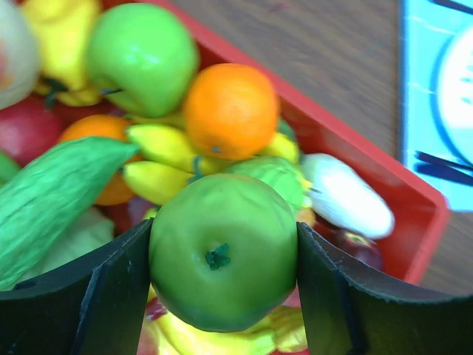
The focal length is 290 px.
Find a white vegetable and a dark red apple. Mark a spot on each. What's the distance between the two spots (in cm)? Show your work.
White vegetable: at (344, 199), depth ≈ 28.3 cm
Dark red apple: at (30, 127), depth ≈ 21.3 cm
Difference across the image ≈ 26.5 cm
Depth difference = 28.3 - 21.3 = 7.0 cm
Distance = √(difference across the image² + depth difference²) = √(26.5² + 7.0²) = 27.4 cm
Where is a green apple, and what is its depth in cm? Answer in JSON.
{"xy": [142, 55], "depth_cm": 18.6}
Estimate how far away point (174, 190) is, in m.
0.223
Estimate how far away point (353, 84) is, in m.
0.345
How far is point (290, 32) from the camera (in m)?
0.327
